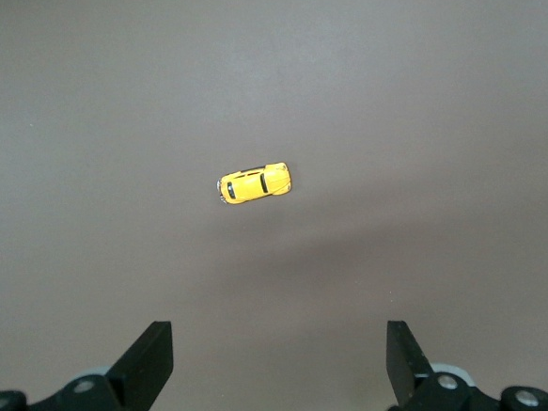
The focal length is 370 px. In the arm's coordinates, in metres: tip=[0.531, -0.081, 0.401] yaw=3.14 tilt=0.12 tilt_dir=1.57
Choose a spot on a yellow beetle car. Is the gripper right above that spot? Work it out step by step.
Yellow beetle car: at (239, 187)
Where the gripper would land: (296, 175)
Offset right in the picture ~ -0.084 m
Offset up in the picture ~ -0.010 m
Picture right, in the arm's axes = (cos(yaw), sin(yaw)) = (cos(3.14), sin(3.14)) = (-1.000, 0.002)
Picture up, in the arm's axes = (-sin(yaw), cos(yaw)) = (-0.002, -1.000)
Move = offset right * picture right + offset up * picture up = -0.084 * (-1.000, 0.002) + (-0.010) * (-0.002, -1.000) = (0.084, 0.010) m
Target = tip + move = (0.531, -0.081) + (0.084, 0.010) = (0.615, -0.071) m
Distance to move = sqrt(0.084**2 + 0.010**2) = 0.085 m
Lined up (within 0.02 m)? 0.085 >= 0.02, so no
